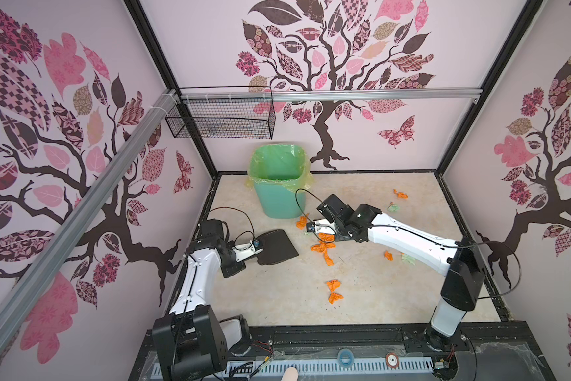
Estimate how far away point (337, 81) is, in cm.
92.3
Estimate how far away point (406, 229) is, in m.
0.527
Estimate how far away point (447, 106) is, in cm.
102.3
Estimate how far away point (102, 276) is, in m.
0.623
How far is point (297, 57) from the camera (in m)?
0.847
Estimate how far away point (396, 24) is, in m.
0.777
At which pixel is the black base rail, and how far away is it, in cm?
(271, 345), 74.5 cm
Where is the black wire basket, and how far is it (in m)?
(254, 118), 0.819 m
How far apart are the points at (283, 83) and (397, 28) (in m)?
0.434
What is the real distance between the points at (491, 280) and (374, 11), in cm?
105.3
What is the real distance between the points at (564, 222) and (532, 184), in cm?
14.3
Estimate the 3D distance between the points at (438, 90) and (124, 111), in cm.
108.8
